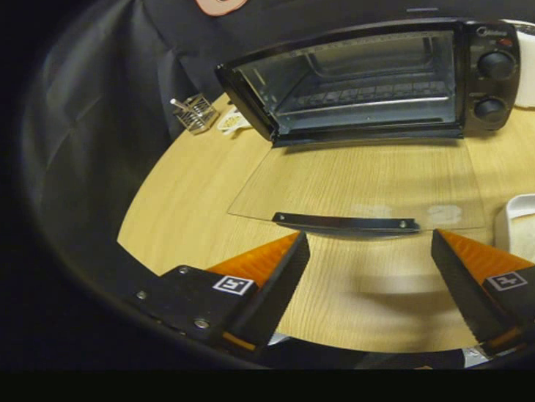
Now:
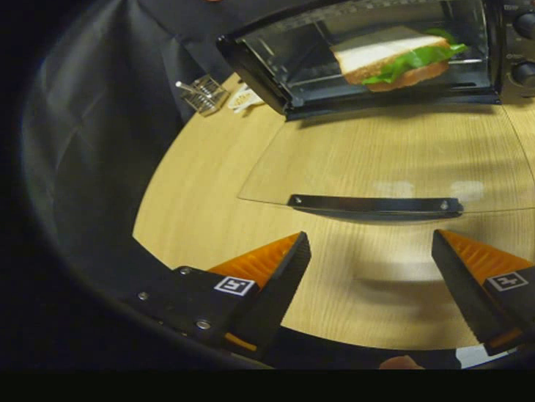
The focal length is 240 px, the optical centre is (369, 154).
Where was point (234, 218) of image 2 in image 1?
[221, 231]
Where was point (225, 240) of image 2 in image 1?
[212, 252]
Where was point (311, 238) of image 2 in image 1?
hidden
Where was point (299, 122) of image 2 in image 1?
[284, 149]
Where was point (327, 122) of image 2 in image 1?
[309, 150]
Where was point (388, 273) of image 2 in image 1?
[359, 283]
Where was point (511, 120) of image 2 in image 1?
[471, 153]
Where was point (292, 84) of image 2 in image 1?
[280, 114]
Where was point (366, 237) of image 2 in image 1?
[340, 251]
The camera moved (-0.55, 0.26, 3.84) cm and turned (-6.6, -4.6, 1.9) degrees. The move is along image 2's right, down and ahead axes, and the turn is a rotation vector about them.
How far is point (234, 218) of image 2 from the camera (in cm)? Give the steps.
Match in image 1: (221, 231)
Lens distortion: too large to triangulate
Depth by eye ≈ 29.0 cm
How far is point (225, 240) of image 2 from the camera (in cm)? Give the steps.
Match in image 1: (212, 252)
Lens distortion: too large to triangulate
Depth by eye ≈ 27.1 cm
